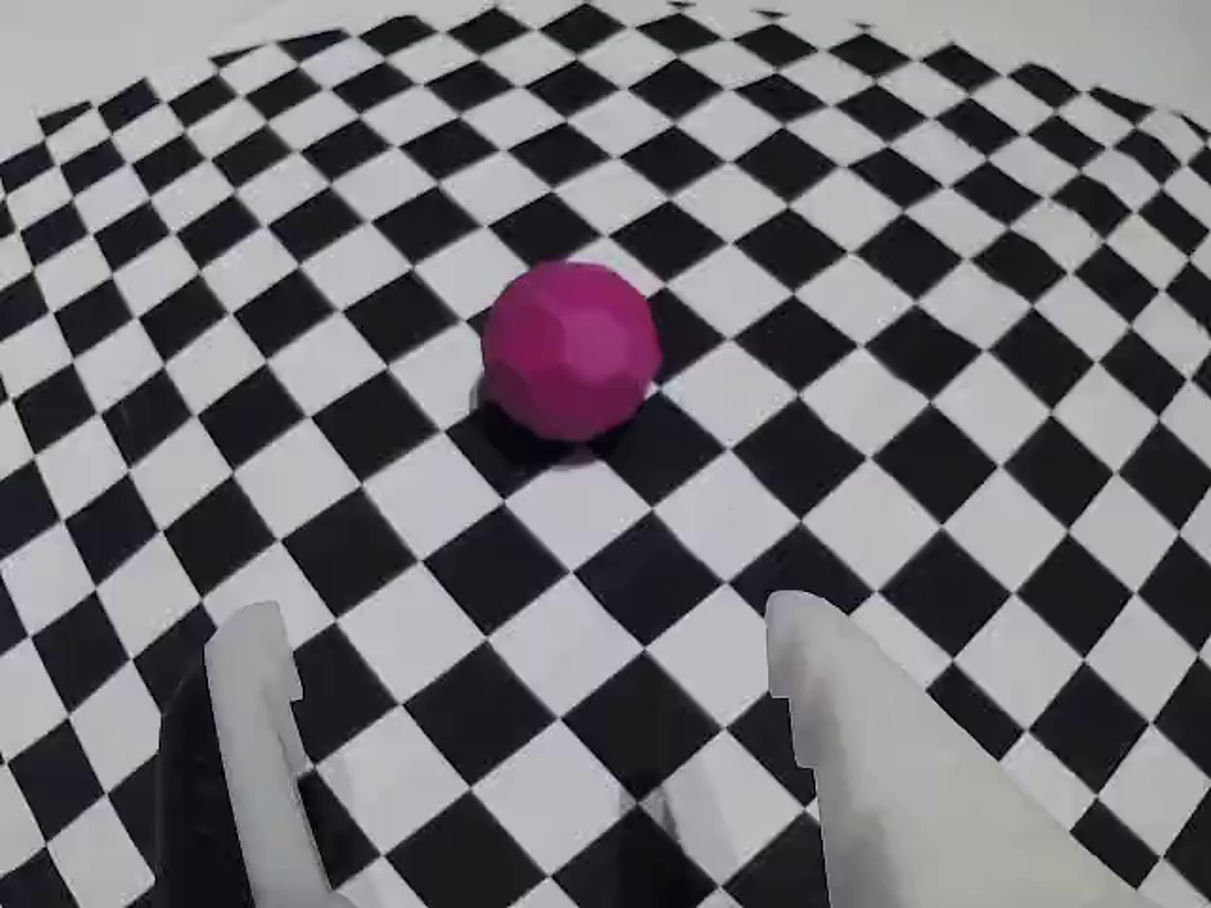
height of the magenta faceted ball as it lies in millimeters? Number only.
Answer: 31
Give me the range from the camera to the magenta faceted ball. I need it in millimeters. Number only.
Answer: 180
